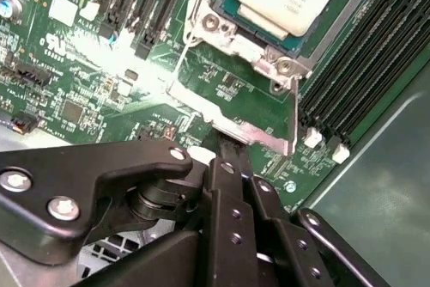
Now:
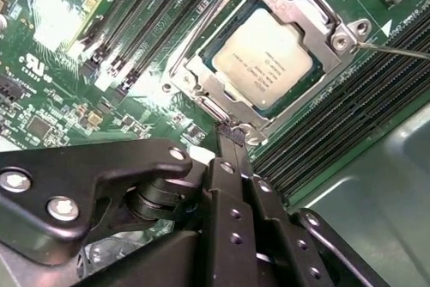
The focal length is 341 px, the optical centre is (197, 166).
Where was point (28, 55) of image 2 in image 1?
[48, 35]
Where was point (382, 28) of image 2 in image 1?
out of view
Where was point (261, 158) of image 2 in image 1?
[308, 95]
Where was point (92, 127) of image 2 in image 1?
[123, 99]
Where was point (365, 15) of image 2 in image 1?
out of view
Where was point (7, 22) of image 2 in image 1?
[21, 6]
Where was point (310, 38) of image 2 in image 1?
out of view
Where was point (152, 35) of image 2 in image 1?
out of view
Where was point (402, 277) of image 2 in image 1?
out of view
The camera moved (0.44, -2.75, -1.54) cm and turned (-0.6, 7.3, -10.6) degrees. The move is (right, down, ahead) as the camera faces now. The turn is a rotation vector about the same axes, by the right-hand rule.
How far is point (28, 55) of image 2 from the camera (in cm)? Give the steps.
In image 1: (48, 35)
Lens distortion: small
With the camera's turn undone = (48, 35) rotated by (0.6, -7.3, 10.6) degrees = (22, -9)
Parallax in y = -9 − 55 = -64 px
Pixels from centre = -9 − 166 = -175 px
Depth = (focal length × move down − pixels from centre × move ahead) / parallax = (341 × (-2.75) − (-175) × (-1.54)) / (-64) = (-937.75 − 269.5) / (-64) = -1207.25 / (-64) = 18.9 cm
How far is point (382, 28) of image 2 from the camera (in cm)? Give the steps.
In image 1: out of view, so can't triangulate
Depth ≈ 17.7 cm
